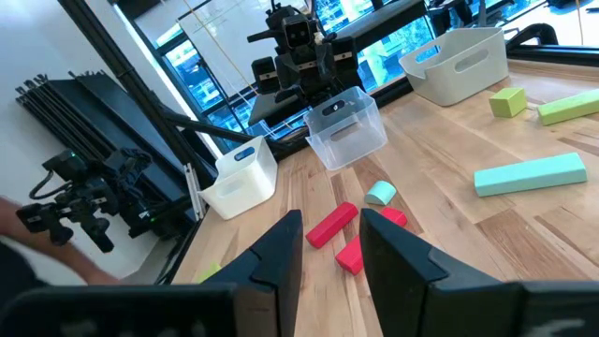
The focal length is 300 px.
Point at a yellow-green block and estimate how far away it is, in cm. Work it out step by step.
Pixel: (508, 101)
Edge pixels: (508, 88), (508, 117)
Size in pixels = 117 - 88 = 29 px
Real size ≈ 4.1 cm
Distance = focal length * real size / size in pixels = 300 * 4.1 / 29 = 42.4 cm
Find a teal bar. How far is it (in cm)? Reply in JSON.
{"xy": [560, 169], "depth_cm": 28.0}
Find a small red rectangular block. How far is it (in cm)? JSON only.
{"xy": [350, 260], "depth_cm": 32.0}
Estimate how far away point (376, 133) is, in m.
0.534
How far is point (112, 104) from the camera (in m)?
2.873
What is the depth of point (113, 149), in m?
2.667
